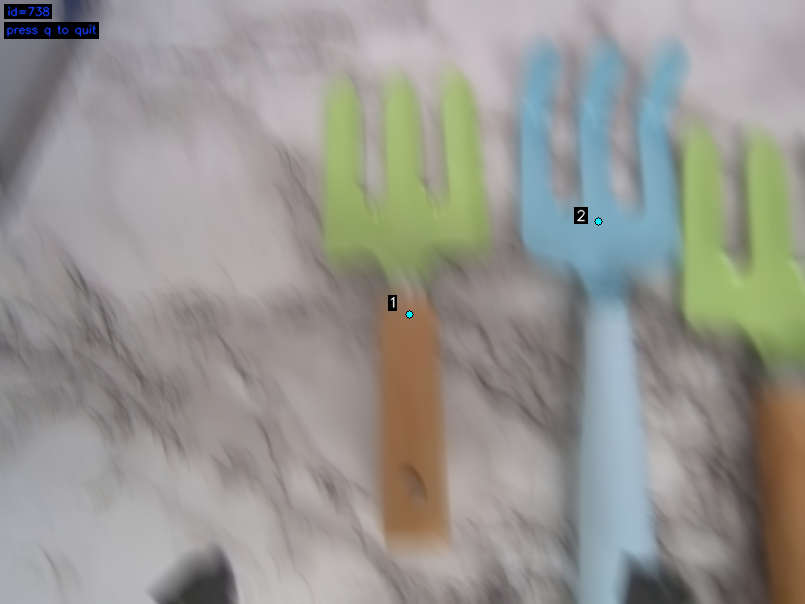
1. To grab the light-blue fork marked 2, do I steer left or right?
Right.
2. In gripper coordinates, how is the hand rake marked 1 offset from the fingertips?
The fingertips need to go 0.2in left, 0.1in up and 3.8in forward.
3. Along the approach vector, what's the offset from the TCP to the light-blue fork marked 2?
5.1in or so.
